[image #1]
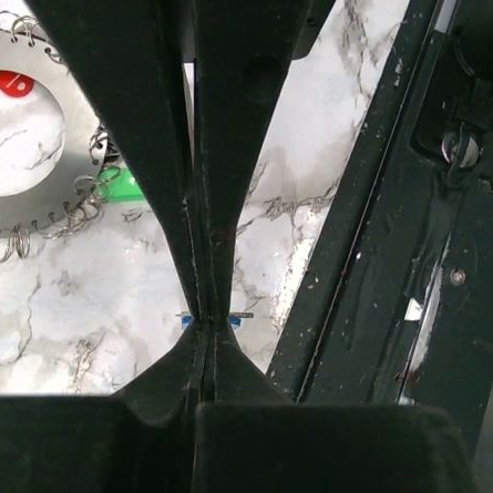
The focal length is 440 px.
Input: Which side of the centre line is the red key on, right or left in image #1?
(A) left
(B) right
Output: (A) left
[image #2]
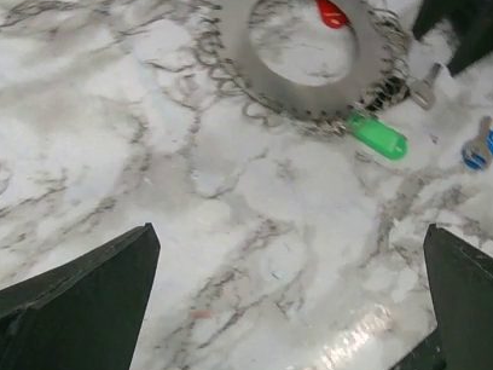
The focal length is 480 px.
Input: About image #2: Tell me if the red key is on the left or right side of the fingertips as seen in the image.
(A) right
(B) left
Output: (A) right
